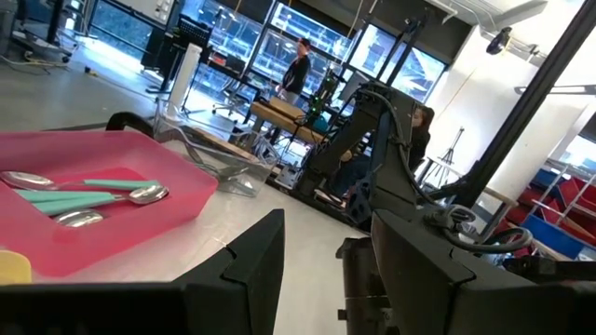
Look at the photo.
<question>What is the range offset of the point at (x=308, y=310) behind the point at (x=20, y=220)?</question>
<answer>0.14 m, approximately.</answer>
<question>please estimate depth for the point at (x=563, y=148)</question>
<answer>Depth: 3.55 m.</answer>
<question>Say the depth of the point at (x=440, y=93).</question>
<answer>The point at (x=440, y=93) sits about 4.23 m away.</answer>
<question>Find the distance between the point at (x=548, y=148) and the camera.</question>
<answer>3.56 m, roughly.</answer>
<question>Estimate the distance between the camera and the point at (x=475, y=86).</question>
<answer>It's roughly 4.09 m from the lens.</answer>
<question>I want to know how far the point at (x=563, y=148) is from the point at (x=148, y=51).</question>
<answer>They're about 5.30 m apart.</answer>
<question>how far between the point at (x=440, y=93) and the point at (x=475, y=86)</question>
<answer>Around 0.44 m.</answer>
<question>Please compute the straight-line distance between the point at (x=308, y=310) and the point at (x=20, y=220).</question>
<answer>About 0.34 m apart.</answer>
